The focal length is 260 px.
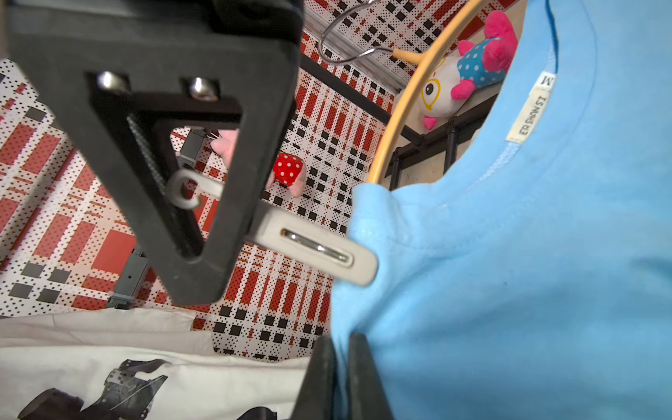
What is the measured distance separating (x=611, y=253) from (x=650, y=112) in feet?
0.230

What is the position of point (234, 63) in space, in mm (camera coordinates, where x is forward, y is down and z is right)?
(65, -34, -25)

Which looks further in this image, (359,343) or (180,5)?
(359,343)

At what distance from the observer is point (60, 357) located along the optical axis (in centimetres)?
31.5

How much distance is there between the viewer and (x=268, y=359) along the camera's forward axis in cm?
61.3

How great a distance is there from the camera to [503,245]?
0.105 metres

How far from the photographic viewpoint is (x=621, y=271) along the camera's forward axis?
8.9 cm

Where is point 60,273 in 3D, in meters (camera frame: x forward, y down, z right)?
(0.449, 0.099, -0.463)

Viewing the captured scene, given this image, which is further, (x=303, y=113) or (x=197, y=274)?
(x=303, y=113)

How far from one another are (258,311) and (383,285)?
0.584 metres

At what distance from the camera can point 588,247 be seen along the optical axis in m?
0.095

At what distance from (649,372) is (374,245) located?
0.090m

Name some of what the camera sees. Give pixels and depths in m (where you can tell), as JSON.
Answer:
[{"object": "hanger", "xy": [405, 91]}, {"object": "clothespin", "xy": [316, 249], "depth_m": 0.093}, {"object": "blue t-shirt", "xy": [528, 272]}]

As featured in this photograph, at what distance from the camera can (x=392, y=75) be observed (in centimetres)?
83.1

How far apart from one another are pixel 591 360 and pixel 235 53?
13.7 centimetres

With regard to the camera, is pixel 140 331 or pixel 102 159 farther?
pixel 140 331

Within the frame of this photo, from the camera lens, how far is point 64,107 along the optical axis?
62mm

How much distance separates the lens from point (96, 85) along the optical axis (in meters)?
0.063
